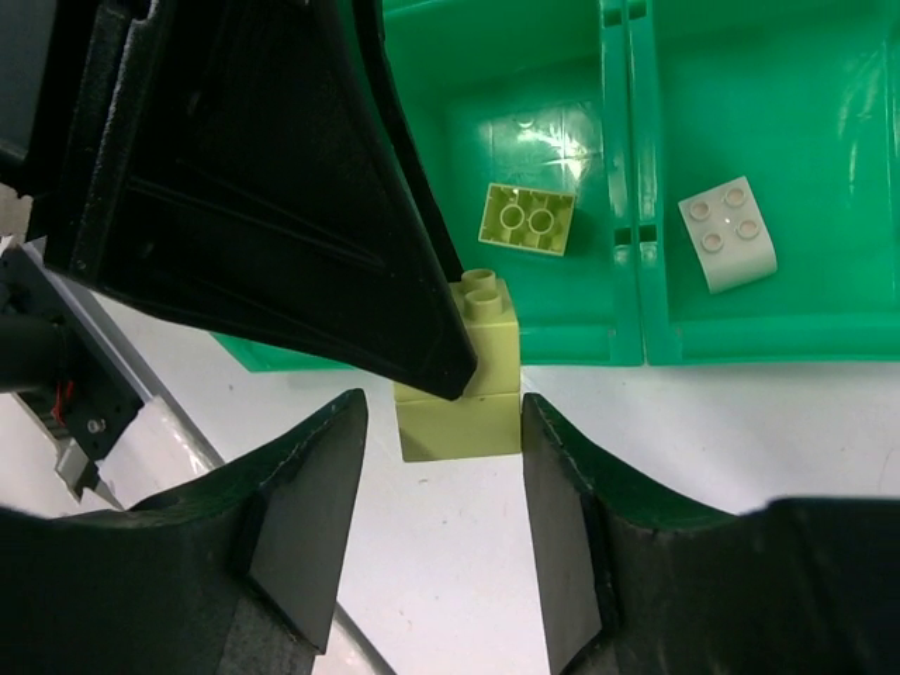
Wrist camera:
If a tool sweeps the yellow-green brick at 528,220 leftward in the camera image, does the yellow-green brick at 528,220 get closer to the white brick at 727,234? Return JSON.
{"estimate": "no"}

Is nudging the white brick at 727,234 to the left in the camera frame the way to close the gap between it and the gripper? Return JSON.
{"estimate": "yes"}

